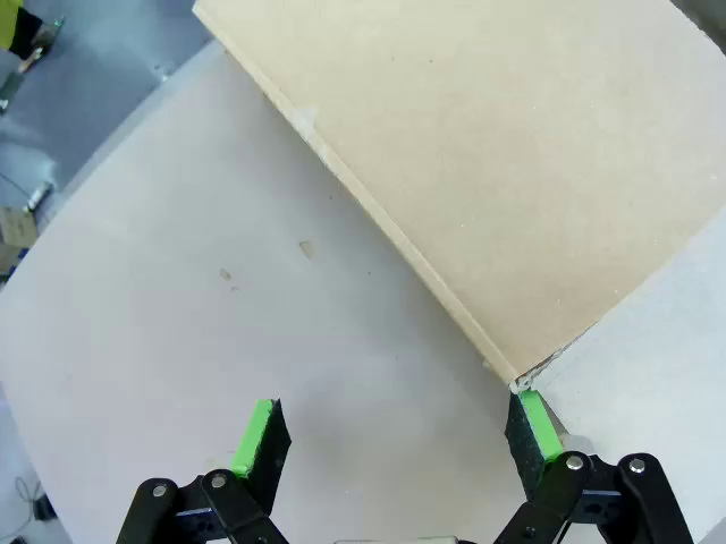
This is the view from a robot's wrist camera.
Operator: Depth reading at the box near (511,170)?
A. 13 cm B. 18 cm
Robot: A
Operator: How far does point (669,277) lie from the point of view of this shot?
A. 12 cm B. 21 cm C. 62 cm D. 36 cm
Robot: B
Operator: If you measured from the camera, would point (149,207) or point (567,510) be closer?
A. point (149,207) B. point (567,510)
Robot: B
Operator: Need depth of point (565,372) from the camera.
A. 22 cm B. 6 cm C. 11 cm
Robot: A
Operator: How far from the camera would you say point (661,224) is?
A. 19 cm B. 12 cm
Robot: B
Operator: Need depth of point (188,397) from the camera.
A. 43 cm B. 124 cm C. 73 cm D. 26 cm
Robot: D
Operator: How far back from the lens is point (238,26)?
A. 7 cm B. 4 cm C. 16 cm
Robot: C
